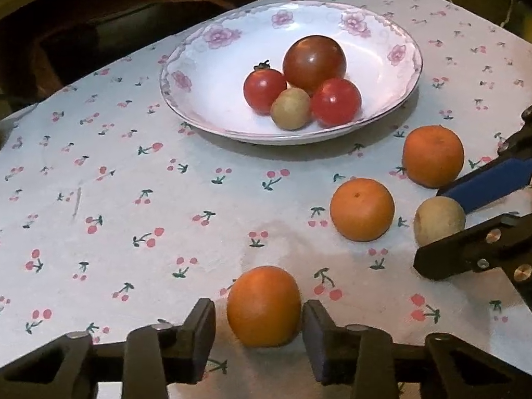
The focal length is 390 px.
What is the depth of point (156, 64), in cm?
33.0
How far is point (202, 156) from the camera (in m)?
0.243
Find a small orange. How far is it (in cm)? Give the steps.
Location: (361, 208)
Opposite edges: (330, 209), (394, 209)
Size in the image = 394 − 330 = 64 px
Actual size ≈ 3.1 cm
Distance = focal length × actual size / size in the image = 390 × 3.1 / 64 = 18.9 cm
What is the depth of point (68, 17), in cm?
34.8
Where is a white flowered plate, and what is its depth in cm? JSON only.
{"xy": [202, 77], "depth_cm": 27.8}
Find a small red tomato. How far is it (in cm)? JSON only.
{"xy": [335, 102], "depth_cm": 20.9}
